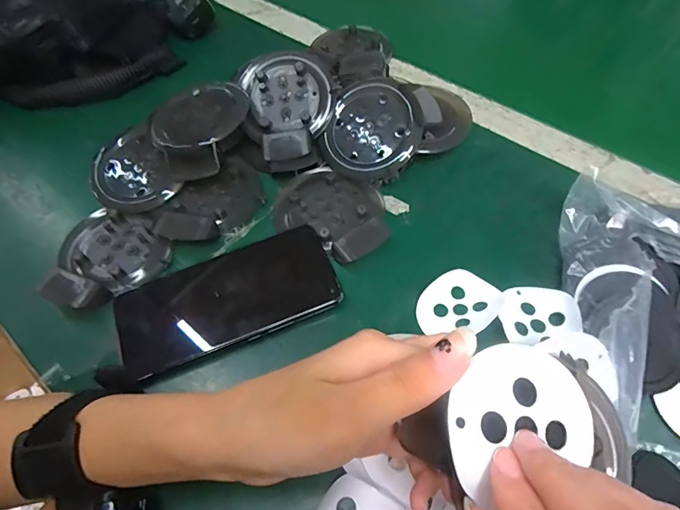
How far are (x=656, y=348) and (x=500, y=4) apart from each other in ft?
2.34

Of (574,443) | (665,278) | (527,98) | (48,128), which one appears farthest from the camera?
(527,98)

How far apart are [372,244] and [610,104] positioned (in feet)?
2.38

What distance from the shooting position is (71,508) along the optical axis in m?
0.21

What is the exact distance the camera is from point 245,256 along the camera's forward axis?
1.031 feet

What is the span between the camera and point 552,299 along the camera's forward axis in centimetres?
29.2

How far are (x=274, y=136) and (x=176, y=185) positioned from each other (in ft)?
0.30

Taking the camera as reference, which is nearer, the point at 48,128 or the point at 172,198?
the point at 172,198

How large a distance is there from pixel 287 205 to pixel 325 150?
5.9 centimetres

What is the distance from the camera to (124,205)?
356mm

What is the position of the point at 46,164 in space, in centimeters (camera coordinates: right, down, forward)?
(-30.4, -9.4, 43.4)

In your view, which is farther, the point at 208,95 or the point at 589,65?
the point at 589,65

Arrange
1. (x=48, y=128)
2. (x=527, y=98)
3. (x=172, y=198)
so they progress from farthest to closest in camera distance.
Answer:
(x=527, y=98) → (x=48, y=128) → (x=172, y=198)

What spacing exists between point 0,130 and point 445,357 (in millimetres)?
512

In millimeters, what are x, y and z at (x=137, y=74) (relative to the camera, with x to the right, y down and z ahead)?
(-214, -191, 441)

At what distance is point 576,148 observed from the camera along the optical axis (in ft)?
1.22

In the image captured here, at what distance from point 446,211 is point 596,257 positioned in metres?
0.11

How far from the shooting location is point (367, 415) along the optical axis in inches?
5.90

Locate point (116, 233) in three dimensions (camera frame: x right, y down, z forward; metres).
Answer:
(-0.184, -0.018, 0.345)

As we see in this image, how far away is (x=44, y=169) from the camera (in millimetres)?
432

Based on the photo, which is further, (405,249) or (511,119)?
(511,119)

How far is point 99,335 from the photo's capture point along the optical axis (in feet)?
1.06

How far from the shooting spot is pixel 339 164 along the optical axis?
359 mm
